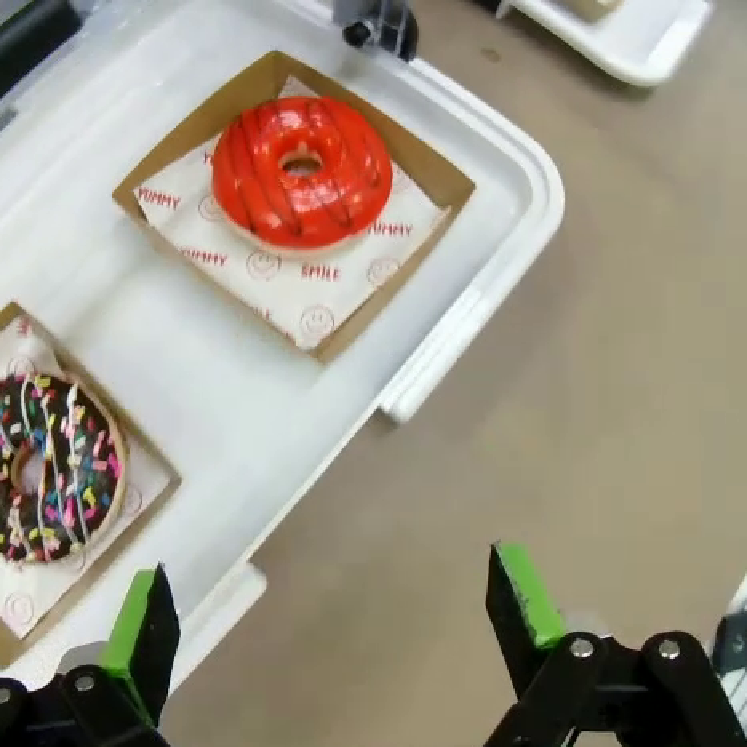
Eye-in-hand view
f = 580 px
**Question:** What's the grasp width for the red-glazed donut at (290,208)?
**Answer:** I'd estimate 91 millimeters.

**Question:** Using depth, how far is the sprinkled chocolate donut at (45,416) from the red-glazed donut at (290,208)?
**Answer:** Estimated: 152 millimeters.

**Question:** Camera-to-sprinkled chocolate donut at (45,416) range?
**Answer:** Somewhere near 248 millimeters.

